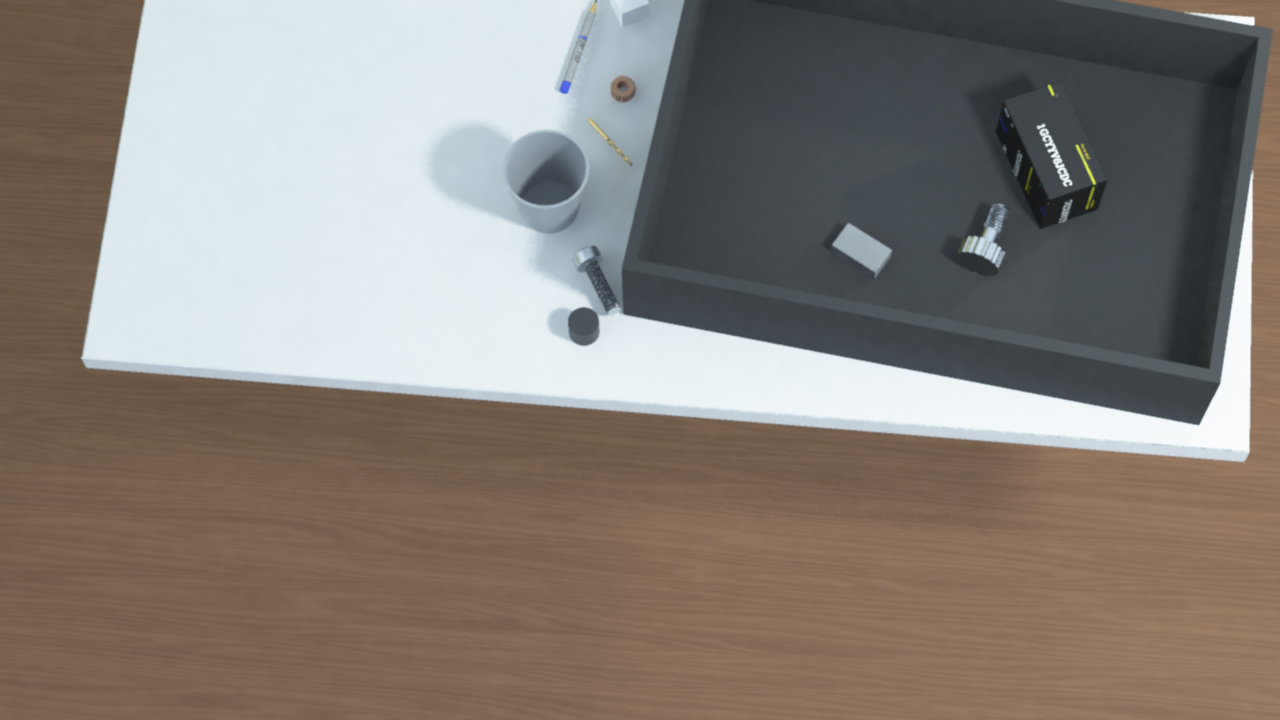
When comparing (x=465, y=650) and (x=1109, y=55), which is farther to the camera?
(x=465, y=650)

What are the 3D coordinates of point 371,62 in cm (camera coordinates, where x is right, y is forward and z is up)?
(-28.9, 303.4, 32.0)

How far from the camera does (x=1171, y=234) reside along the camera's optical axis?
294.7cm

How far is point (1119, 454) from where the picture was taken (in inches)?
146.69

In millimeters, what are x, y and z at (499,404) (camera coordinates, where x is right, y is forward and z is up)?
(-187, 3761, -59)

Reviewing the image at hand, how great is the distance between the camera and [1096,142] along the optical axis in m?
2.987

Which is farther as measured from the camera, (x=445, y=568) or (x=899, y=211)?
(x=445, y=568)

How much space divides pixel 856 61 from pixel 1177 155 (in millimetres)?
354

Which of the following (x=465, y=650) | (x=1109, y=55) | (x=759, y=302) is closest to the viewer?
(x=759, y=302)

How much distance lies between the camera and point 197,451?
3.741m

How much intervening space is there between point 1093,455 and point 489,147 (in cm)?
111.0

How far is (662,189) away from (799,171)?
0.150 m

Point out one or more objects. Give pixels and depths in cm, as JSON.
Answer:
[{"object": "cup", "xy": [546, 179], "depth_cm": 297.3}, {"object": "cap", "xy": [583, 326], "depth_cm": 288.8}]

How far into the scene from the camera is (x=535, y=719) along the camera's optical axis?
3602 mm

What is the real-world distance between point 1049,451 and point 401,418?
33.87 inches

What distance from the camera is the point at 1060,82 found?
2.929 m

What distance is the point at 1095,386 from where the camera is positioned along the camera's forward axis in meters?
2.833

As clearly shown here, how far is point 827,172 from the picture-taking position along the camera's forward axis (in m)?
2.977
